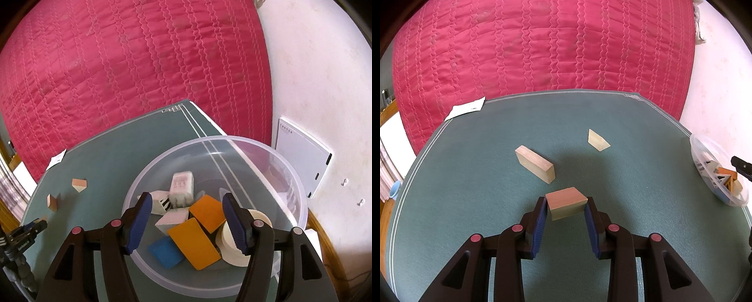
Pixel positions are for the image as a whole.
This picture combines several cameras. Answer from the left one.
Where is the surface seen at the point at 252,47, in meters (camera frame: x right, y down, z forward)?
(0.326, -0.543, 0.494)

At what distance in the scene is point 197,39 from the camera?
453 mm

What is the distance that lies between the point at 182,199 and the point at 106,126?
1.890ft

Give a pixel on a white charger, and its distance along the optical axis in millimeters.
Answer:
(181, 189), 171 millimeters

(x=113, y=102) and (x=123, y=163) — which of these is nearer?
(x=123, y=163)

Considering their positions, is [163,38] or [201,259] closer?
[201,259]

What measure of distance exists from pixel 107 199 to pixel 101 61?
1.791ft

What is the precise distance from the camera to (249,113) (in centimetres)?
69.0

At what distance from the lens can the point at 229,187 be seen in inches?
7.69

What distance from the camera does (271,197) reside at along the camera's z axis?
0.162 meters

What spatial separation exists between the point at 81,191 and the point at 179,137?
27.4cm

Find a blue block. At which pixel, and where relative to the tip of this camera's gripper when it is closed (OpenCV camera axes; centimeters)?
(165, 252), offset (-2.2, 6.0, -0.7)

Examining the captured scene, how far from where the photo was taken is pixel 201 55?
1.642ft

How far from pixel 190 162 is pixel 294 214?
6.98 inches

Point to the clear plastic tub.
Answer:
(295,185)

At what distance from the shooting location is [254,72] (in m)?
0.573

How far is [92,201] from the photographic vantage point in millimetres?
236

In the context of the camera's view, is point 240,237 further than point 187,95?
No

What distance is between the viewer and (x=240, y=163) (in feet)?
0.733

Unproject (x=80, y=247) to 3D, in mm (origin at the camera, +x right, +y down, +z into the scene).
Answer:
(-54, 46, 47)
